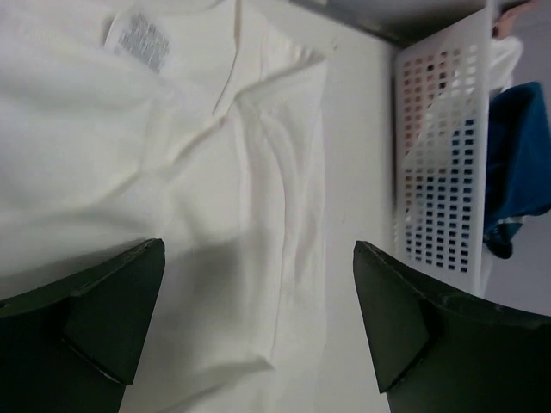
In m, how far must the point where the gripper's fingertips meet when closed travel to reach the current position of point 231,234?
0.051

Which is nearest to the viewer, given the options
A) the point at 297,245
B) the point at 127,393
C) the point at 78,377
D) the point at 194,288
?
the point at 78,377

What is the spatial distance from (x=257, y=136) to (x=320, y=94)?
8.8 cm

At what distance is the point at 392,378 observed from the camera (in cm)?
10.1

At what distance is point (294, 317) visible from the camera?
0.860 feet

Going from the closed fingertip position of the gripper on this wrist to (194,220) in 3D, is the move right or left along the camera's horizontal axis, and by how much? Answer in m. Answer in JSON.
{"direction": "left", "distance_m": 0.033}

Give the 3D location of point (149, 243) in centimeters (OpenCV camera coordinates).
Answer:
(-4.9, 1.4, 13.7)

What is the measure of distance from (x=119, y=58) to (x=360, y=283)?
0.136m

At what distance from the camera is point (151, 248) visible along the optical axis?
0.136 meters

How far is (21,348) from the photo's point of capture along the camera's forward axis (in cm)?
6.6

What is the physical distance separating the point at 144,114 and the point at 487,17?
34.2cm

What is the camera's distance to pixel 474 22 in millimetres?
327

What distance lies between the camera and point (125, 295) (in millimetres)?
111

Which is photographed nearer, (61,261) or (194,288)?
(61,261)

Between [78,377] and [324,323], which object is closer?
[78,377]

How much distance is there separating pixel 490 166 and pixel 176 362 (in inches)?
14.43

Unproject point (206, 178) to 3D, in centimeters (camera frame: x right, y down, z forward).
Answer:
(-3.3, -1.7, 18.0)

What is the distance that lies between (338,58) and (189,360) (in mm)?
265

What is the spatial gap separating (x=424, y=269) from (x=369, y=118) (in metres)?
0.206

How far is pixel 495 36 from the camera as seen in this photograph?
1.185 feet

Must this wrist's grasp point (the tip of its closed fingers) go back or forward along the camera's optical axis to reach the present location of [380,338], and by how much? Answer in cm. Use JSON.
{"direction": "back", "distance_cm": 3.8}

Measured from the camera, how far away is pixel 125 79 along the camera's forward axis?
14.1 cm

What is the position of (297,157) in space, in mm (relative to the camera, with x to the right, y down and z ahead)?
(21, -38, 251)

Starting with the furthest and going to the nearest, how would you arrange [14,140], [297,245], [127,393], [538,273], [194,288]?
[538,273], [297,245], [194,288], [127,393], [14,140]

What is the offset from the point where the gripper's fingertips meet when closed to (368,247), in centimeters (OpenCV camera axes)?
(4.4, -0.2, -1.8)

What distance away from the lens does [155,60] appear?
15.2cm
